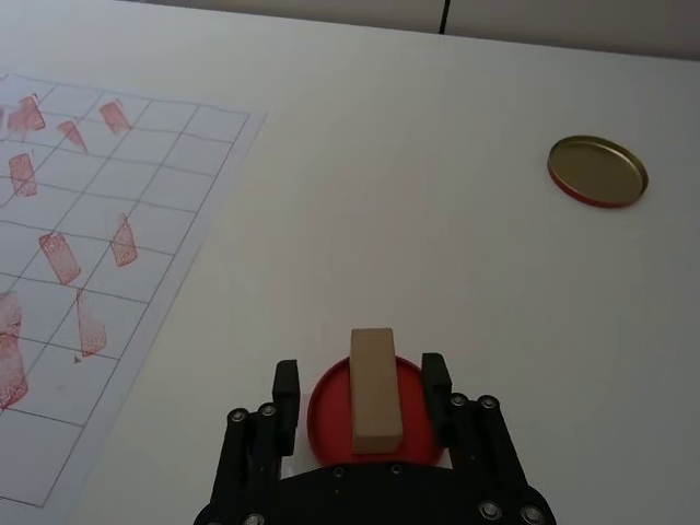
[request] How far are the stamp near (372, 387) and the brass-coloured round lid near (596, 168) from each other?
A: 22.5 cm B: 43.4 cm C: 83.7 cm
[reply] A: 22.5 cm
[request] Is it the stamp or the brass-coloured round lid that's farther from the camera?
A: the stamp B: the brass-coloured round lid
[reply] B: the brass-coloured round lid
[request] Estimate the actual length of the stamp.
A: 4.8 cm B: 3.3 cm C: 2.3 cm D: 1.6 cm
[reply] A: 4.8 cm
[request] To pick up the stamp, how wide is it across (centimetres)?
[reply] 1.9 cm.
